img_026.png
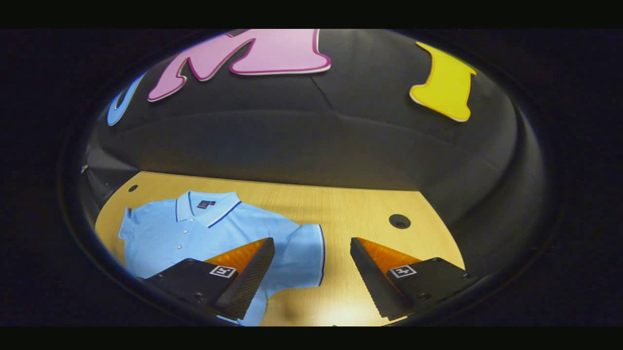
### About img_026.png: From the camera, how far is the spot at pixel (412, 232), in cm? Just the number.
25.8

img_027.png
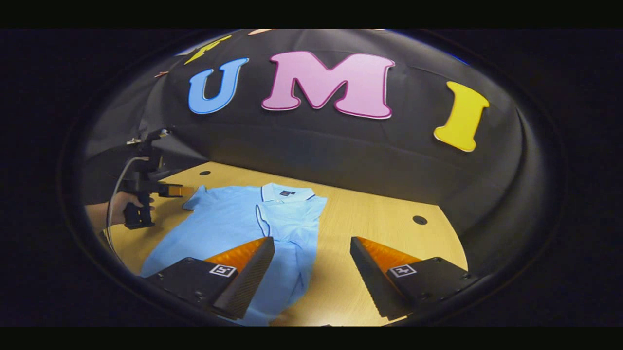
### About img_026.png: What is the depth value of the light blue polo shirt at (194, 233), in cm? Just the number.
20.2

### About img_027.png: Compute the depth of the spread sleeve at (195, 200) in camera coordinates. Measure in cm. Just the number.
35.3

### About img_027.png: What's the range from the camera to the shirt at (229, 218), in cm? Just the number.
32.2

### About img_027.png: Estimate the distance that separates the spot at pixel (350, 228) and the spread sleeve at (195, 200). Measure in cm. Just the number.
48.0

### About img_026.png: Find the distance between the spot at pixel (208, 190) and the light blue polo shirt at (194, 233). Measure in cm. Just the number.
15.8

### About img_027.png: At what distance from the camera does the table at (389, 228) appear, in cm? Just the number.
36.4

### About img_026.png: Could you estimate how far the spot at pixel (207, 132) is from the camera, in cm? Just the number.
24.3

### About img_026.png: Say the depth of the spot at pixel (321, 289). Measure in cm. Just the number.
15.9

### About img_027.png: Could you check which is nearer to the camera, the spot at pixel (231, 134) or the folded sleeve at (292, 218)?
folded sleeve at (292, 218)

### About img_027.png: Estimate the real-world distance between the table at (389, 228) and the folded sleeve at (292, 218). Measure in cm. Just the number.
27.8

